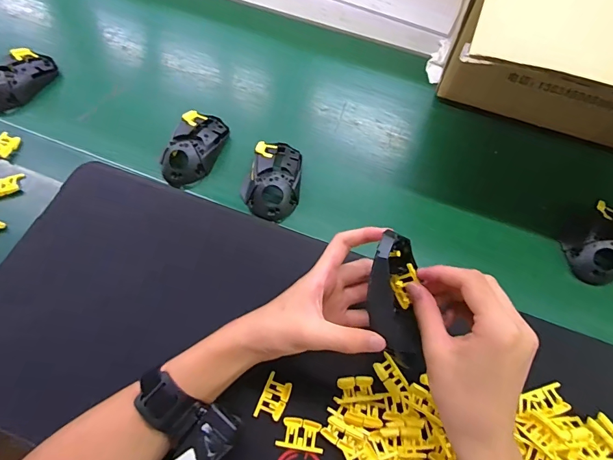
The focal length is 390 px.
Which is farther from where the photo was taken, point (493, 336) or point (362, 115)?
point (362, 115)

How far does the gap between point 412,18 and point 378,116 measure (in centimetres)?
25.6

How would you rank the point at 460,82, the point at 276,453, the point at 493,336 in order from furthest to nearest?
the point at 460,82
the point at 276,453
the point at 493,336

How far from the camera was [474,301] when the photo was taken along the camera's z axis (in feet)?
0.977

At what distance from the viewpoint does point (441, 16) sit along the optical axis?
27.95 inches

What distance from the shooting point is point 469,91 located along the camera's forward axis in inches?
22.18

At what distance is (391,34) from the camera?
0.696 metres

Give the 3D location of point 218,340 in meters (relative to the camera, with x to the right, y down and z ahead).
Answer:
(-0.079, 0.099, 0.350)

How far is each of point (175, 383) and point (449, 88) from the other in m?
0.527

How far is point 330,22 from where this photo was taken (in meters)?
0.713

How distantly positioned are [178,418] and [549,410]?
35.2cm

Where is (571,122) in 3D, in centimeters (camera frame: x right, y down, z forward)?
(36.9, -15.0, 54.4)

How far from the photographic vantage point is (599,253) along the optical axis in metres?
0.458

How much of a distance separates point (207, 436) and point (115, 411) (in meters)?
0.081

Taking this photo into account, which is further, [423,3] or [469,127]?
[423,3]

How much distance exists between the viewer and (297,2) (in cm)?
72.9

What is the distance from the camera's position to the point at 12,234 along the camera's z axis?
1.551 feet

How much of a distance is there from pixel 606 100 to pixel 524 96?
3.82 inches

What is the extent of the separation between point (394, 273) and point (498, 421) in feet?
0.449

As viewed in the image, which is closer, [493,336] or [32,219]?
[493,336]

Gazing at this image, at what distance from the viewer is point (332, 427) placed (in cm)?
37.0

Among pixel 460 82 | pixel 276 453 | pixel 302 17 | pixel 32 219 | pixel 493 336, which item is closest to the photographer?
pixel 493 336

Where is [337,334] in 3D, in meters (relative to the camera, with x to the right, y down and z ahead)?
(0.026, 0.085, 0.318)
